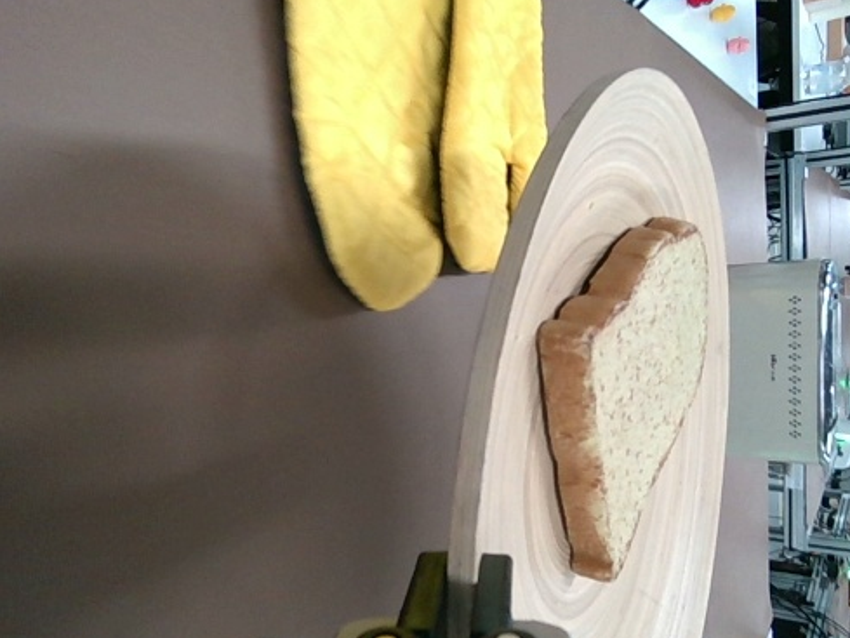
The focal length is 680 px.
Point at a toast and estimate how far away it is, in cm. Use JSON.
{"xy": [631, 393], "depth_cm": 25.4}
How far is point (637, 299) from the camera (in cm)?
24.5
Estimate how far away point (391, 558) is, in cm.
38.8
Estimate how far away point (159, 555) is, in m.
0.26
